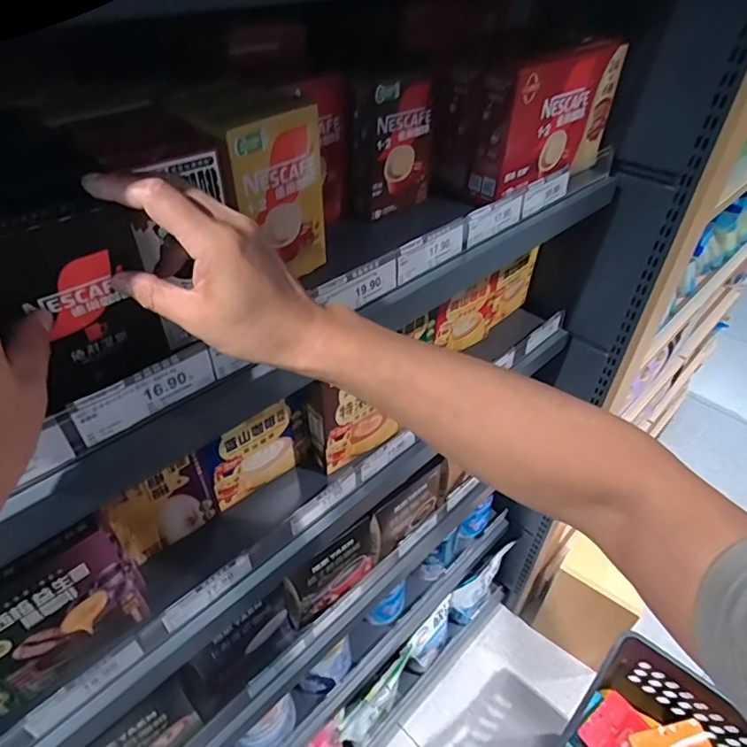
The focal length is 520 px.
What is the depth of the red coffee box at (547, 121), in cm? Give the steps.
Opposite edges: (627, 43), (475, 202)
True size ≈ 28.2 cm
Size in pixels = √((627 − 475)² + (202 − 43)²) = 220 px
Depth = focal length × true size / size in pixels = 520 × 28.2 / 220 = 66.7 cm
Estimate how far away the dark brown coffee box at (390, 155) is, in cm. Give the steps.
Opposite edges: (390, 75), (387, 214)
True size ≈ 16.1 cm
Size in pixels = √((390 − 387)² + (214 − 75)²) = 139 px
Depth = focal length × true size / size in pixels = 520 × 16.1 / 139 = 60.2 cm
